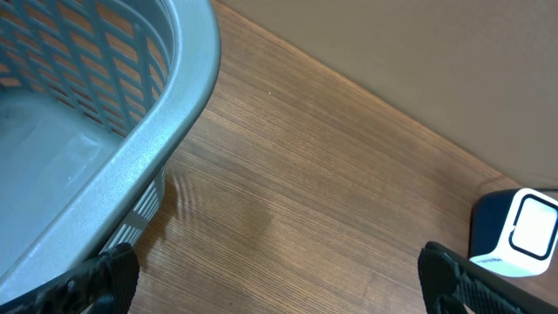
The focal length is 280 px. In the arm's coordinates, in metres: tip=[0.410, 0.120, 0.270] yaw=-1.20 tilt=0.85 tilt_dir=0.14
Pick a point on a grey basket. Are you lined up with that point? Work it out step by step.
Grey basket: pixel (109, 61)
Going straight down, the gripper lands at: (221, 262)
Offset right in the image ≈ -0.104 m
Offset up in the image ≈ 0.134 m
Image right, in the arm's axes = (cos(yaw), sin(yaw)) = (cos(-1.20), sin(-1.20)) = (0.362, -0.932)
Image up, in the arm's axes = (-sin(yaw), cos(yaw)) = (0.932, 0.362)
Move = offset right × image right + offset up × image up = -0.104 × (0.362, -0.932) + 0.134 × (0.932, 0.362) = (0.087, 0.145) m
Target = tip + move = (0.410, 0.120) + (0.087, 0.145) = (0.497, 0.265) m
Length of the move = √(0.087² + 0.145²) = 0.169 m
Lined up (within 0.02 m)? 0.169 ≥ 0.02, so no
